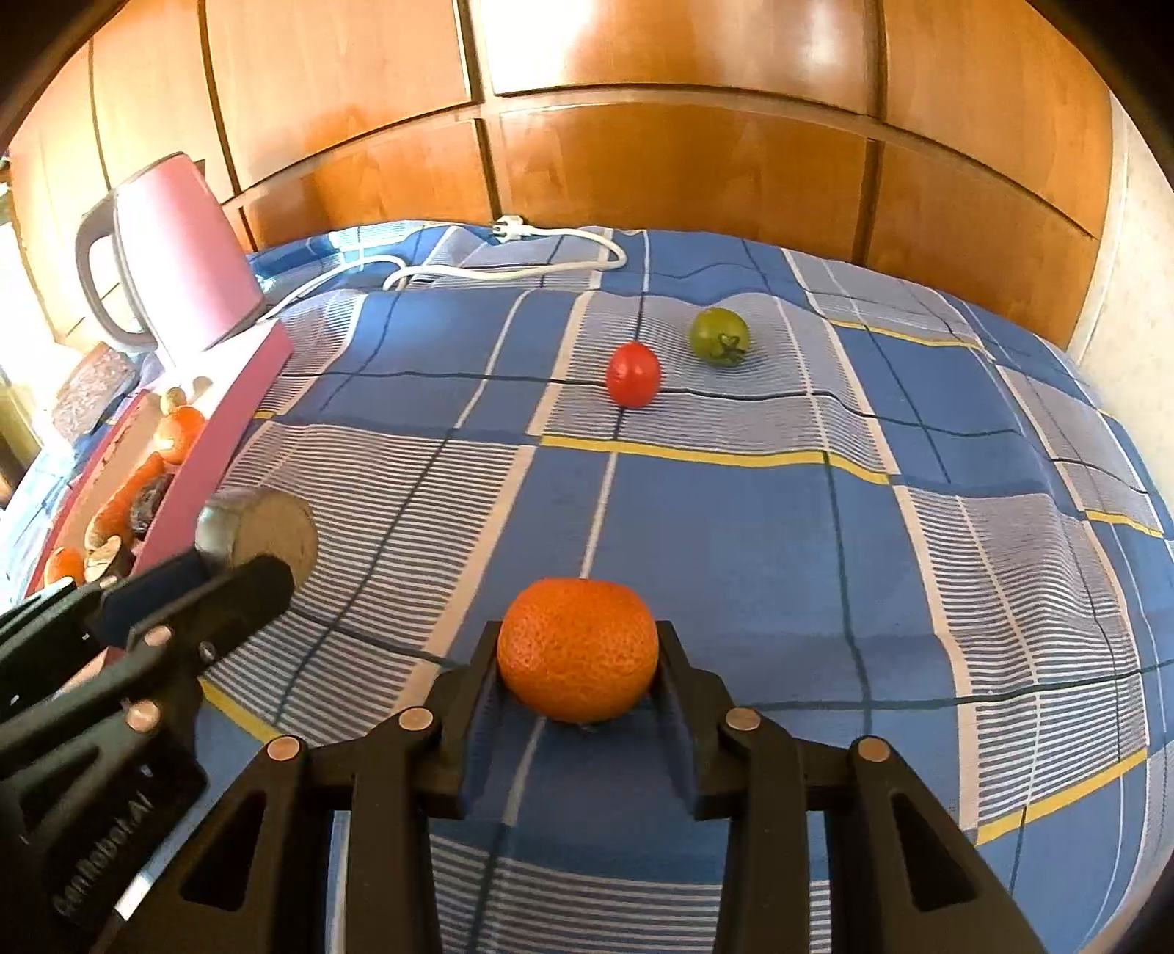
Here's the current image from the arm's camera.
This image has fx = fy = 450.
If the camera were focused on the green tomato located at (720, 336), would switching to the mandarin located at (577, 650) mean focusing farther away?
no

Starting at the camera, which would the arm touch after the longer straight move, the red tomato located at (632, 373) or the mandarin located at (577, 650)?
the red tomato

